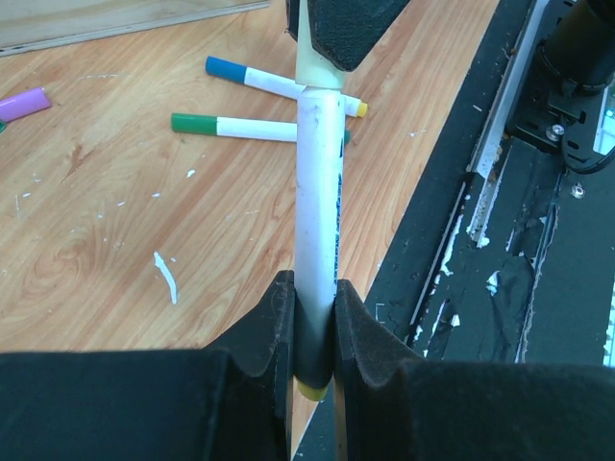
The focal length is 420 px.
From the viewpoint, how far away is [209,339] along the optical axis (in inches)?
9.05

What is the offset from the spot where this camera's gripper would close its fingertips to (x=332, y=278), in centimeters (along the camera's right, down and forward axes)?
(0.3, -0.7, -3.4)

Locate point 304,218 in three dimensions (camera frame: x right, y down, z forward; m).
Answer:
(-0.001, -0.003, 0.110)

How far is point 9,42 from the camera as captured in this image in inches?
11.21

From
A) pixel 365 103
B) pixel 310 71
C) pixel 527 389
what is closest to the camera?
pixel 527 389

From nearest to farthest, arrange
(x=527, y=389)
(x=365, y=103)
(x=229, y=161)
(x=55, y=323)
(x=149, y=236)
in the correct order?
(x=527, y=389) → (x=55, y=323) → (x=149, y=236) → (x=229, y=161) → (x=365, y=103)

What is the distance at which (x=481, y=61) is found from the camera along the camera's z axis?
1.198ft

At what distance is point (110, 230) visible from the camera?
0.25m

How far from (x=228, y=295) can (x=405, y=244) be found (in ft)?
0.39

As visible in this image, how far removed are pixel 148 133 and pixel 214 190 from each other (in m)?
0.06

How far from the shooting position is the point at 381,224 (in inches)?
10.88

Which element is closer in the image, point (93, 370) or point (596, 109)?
point (93, 370)

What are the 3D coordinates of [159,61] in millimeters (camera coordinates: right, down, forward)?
(-109, -125, 309)

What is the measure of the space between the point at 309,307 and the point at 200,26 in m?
0.29

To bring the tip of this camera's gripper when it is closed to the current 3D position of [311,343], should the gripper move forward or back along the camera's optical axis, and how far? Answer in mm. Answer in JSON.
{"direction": "back", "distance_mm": 31}

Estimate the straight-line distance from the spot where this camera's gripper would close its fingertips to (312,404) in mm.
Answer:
105

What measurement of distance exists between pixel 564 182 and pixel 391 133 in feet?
0.45

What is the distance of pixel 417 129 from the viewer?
12.45 inches

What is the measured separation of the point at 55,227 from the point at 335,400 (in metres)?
0.22

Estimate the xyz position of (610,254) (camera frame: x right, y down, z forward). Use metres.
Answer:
(0.218, 0.017, 0.289)

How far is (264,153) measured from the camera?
0.29 m

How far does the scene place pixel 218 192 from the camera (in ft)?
0.89

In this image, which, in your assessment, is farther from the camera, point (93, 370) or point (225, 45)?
point (225, 45)

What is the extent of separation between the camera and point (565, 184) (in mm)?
309

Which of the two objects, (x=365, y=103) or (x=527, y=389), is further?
(x=365, y=103)

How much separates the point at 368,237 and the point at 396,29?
207mm

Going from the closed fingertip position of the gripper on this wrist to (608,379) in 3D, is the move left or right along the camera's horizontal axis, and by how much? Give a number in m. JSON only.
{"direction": "right", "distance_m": 0.022}
